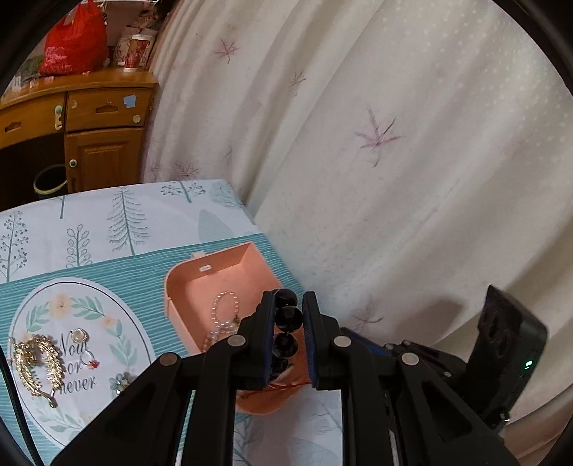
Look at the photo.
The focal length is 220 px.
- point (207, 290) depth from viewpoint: 0.26m
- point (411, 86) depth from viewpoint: 0.17m
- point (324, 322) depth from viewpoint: 0.09m
